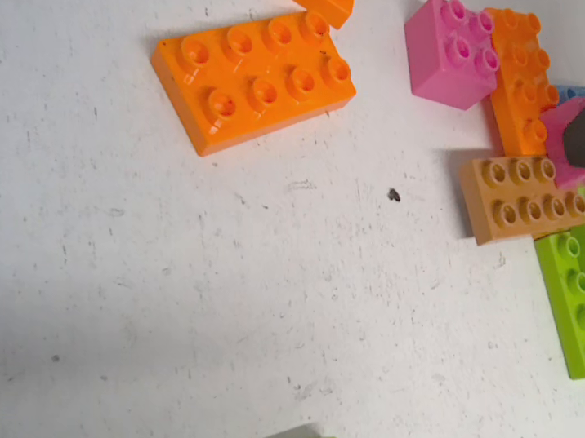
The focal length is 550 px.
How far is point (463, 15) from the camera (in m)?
0.223
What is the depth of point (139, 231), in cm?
15.8
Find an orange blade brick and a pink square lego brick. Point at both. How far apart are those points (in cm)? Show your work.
Orange blade brick: at (261, 76), depth: about 18.0 cm
Pink square lego brick: at (452, 55), depth: about 21.8 cm
Difference across the image: about 7.3 cm
Depth difference = 21.8 - 18.0 = 3.8 cm
Distance = sqrt(difference across the image^2 + depth difference^2) = sqrt(7.3^2 + 3.8^2) = 8.2 cm
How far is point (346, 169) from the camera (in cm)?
20.5
